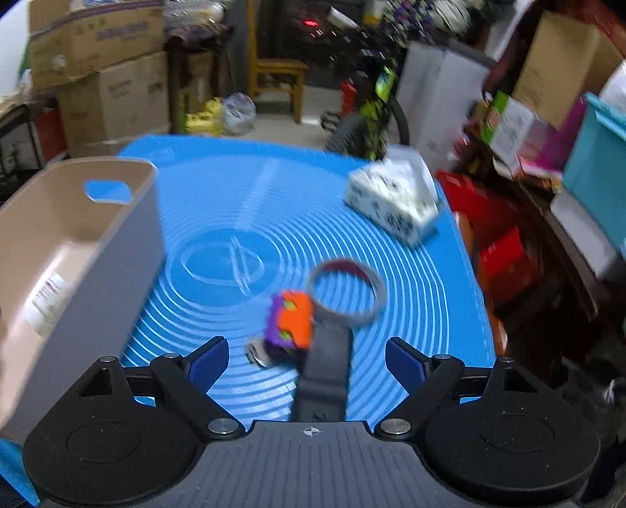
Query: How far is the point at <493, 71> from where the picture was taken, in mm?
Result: 831 mm
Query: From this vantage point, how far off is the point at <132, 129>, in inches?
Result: 32.9 in
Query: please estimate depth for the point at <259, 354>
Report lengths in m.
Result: 0.265 m
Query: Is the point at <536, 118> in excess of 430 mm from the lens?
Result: yep
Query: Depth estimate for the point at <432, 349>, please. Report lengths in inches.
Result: 11.8 in
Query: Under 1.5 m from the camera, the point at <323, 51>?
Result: nope
